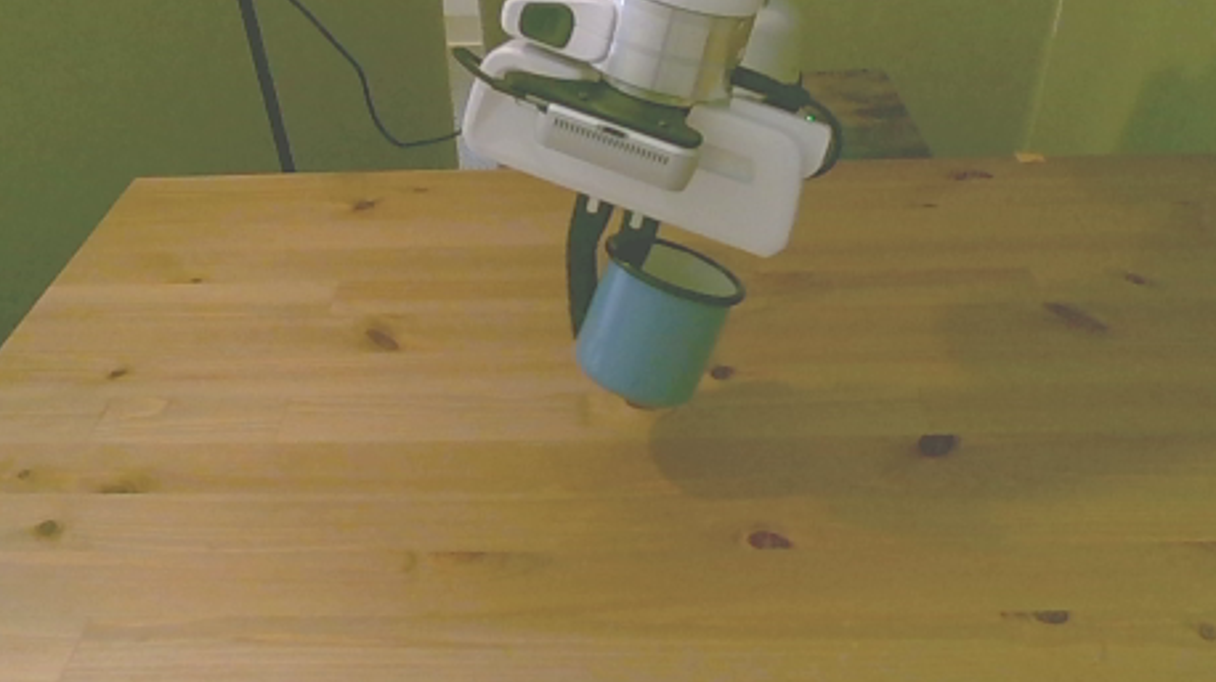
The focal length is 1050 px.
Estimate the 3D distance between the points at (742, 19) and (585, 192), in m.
0.136
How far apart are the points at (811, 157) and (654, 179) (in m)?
0.087
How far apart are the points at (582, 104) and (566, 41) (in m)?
0.043
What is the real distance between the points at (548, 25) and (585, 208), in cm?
11.2
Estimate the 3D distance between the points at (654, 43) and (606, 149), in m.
0.078
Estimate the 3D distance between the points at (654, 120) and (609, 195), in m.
0.052
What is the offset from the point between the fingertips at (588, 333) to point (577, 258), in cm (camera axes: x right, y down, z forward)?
-0.6, -4.7, -2.9
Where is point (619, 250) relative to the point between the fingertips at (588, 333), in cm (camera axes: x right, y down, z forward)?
1.9, -5.2, -3.9
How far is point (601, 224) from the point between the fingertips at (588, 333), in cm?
8.0
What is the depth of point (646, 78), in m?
0.541
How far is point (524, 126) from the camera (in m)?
0.598
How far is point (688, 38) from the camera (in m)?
0.531
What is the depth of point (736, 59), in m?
0.559
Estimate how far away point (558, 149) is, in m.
0.597
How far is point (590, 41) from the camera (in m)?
0.548
